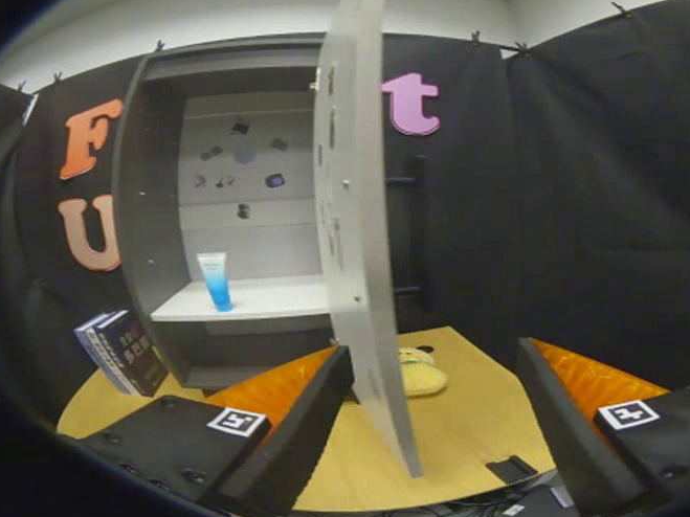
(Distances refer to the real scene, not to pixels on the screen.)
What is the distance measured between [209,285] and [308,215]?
379 mm

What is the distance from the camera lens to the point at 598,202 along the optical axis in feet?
2.69

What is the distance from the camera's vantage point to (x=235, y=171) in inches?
32.99

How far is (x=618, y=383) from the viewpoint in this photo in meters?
0.08

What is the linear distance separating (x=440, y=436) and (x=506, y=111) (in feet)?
3.99

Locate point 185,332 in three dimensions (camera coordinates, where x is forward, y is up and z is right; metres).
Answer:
(0.769, -0.209, -0.403)

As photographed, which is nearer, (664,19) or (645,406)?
(645,406)

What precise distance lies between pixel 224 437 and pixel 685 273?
1028mm

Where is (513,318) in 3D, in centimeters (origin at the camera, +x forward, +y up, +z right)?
(118.7, -27.9, 63.2)

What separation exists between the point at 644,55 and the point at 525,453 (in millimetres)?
1234

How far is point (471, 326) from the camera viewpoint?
3.854 ft

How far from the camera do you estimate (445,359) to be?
888 mm

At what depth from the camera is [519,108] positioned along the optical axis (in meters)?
1.05

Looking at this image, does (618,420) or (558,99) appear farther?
(558,99)

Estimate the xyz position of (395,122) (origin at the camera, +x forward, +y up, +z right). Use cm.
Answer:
(102.6, 50.3, 14.5)

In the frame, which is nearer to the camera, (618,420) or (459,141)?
(618,420)

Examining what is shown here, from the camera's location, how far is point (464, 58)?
1.02 m

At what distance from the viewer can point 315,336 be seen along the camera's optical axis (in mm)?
943

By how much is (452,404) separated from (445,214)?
705 millimetres

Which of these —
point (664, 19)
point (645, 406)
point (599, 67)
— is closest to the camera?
point (645, 406)

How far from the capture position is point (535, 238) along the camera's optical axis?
1.08 meters

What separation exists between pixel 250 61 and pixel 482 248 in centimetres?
97.8

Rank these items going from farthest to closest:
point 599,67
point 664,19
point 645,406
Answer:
point 599,67, point 664,19, point 645,406
